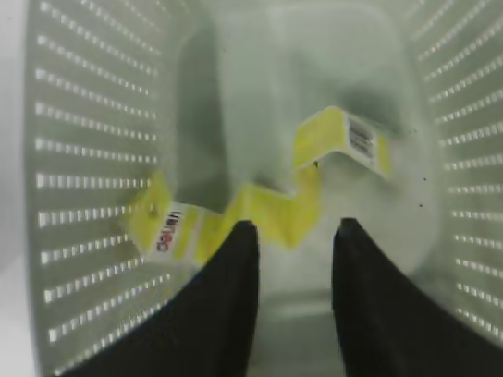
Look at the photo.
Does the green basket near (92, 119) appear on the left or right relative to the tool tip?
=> Left.
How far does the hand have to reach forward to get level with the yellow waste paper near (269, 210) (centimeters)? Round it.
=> 7 centimeters.
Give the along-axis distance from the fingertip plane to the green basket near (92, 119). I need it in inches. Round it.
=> 3 inches.
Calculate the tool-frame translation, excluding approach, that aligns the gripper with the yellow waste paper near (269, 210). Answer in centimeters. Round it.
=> 1 centimeter to the left, 4 centimeters down.
